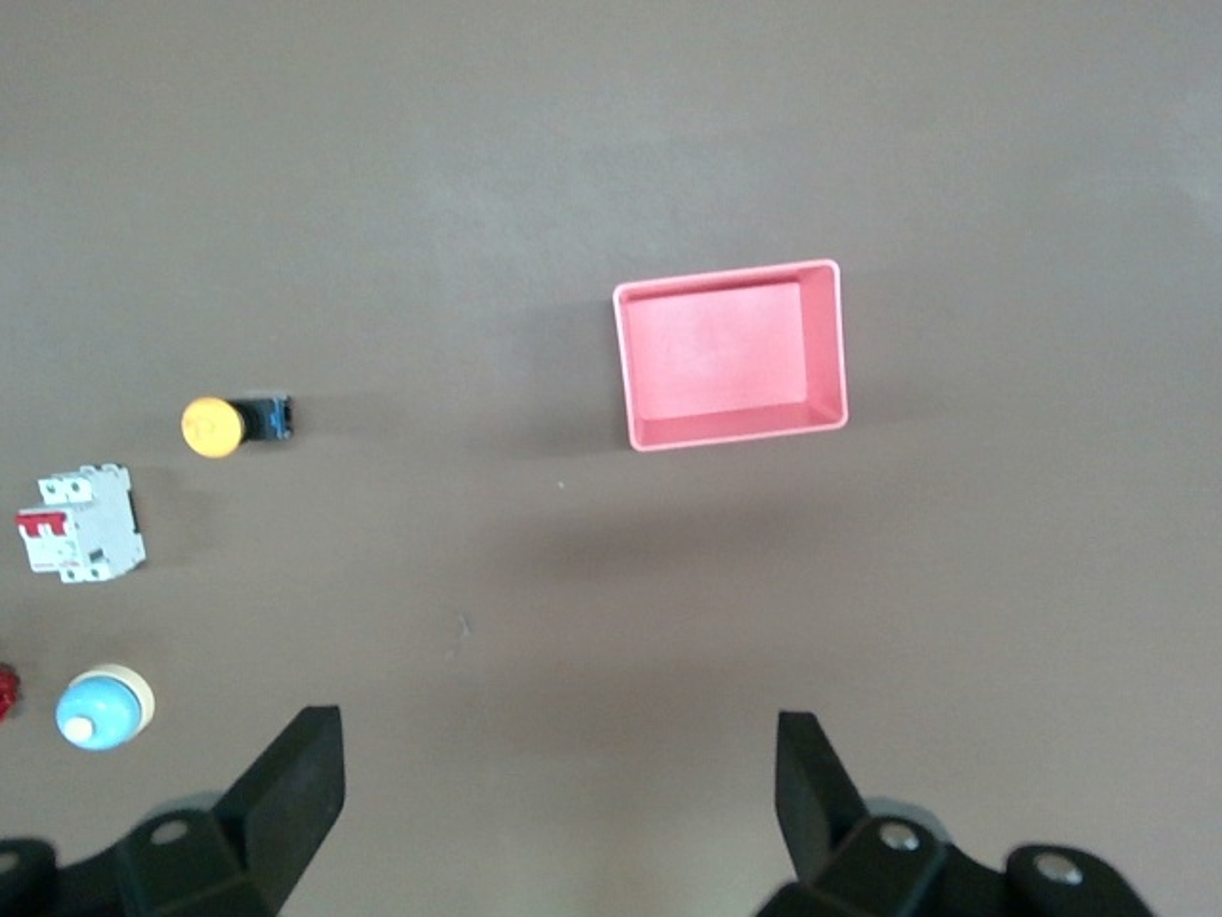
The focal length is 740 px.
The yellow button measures 1.6 inches across.
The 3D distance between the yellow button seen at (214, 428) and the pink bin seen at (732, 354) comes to 14.0 inches.
